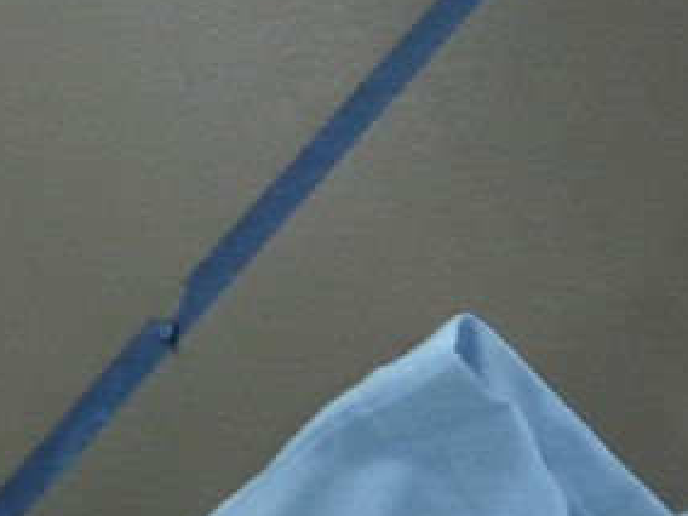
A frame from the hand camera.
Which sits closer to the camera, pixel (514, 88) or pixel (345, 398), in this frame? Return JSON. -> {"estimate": "pixel (345, 398)"}
